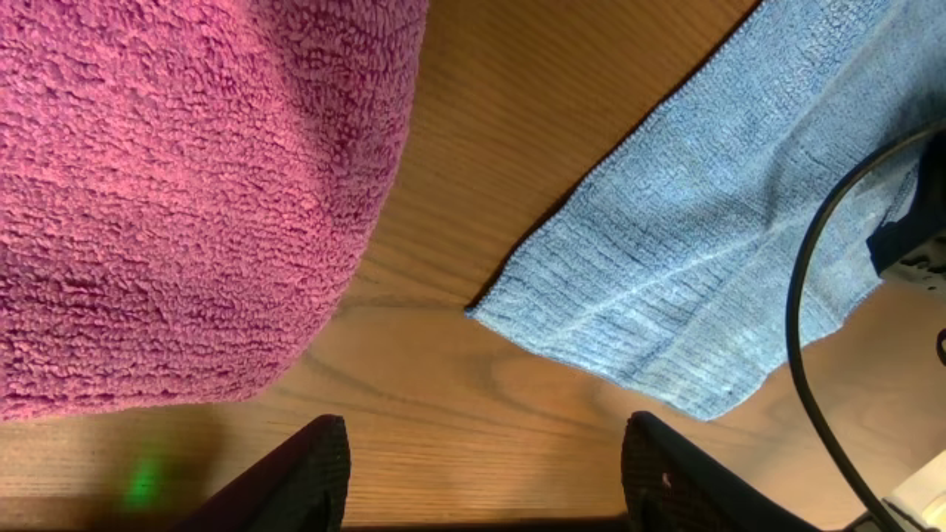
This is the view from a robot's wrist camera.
[request] What advance is still needed to bring the fingertips level with the blue cloth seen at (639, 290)? Say it as you would aloud.
[reply] seven inches
[request] Say whether the blue cloth is left of the gripper. True or false?
[reply] false
